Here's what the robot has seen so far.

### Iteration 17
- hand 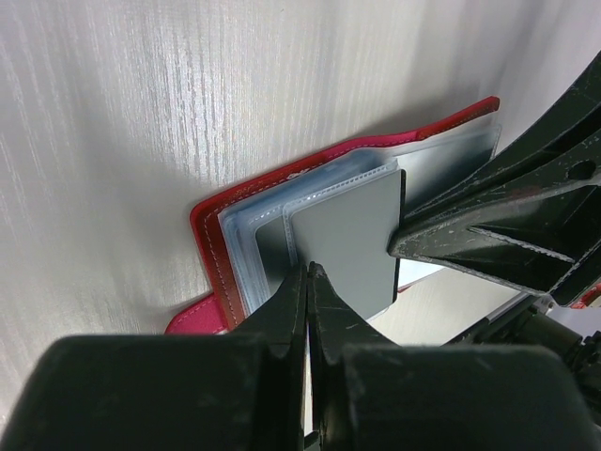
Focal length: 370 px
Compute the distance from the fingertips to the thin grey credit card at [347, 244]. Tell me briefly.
The gap is 23 millimeters.
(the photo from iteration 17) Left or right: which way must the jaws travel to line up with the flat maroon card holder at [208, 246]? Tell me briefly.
Going by the photo, left.

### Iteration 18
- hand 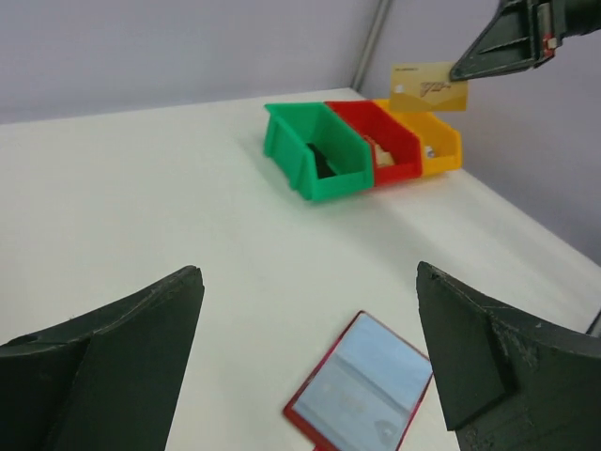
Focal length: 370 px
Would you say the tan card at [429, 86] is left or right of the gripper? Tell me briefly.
From what I can see, right.

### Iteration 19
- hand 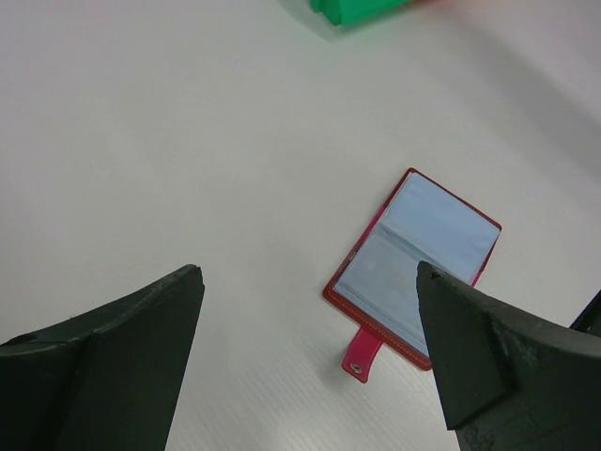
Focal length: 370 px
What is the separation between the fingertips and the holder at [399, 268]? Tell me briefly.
Around 178 millimeters, I'd say.

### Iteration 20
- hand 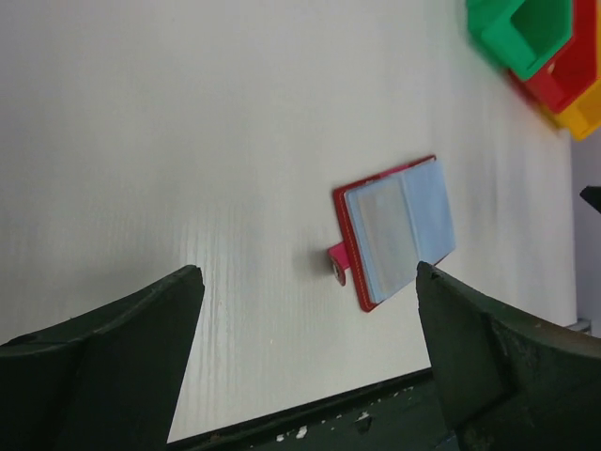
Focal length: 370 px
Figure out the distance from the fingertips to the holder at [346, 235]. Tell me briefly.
Looks like 141 millimeters.
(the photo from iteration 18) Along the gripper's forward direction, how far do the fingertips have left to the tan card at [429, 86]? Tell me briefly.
301 millimeters forward.
